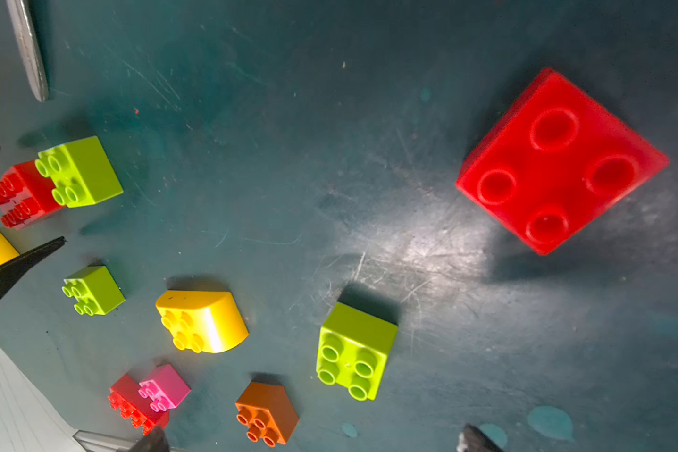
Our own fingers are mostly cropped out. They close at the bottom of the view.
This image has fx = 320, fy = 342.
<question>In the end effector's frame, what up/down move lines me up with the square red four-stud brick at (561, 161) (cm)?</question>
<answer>up 7.5 centimetres</answer>
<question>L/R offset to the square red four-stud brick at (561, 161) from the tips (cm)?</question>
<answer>right 6.3 centimetres</answer>
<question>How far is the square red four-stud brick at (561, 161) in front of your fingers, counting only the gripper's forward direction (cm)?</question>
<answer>1.9 centimetres</answer>
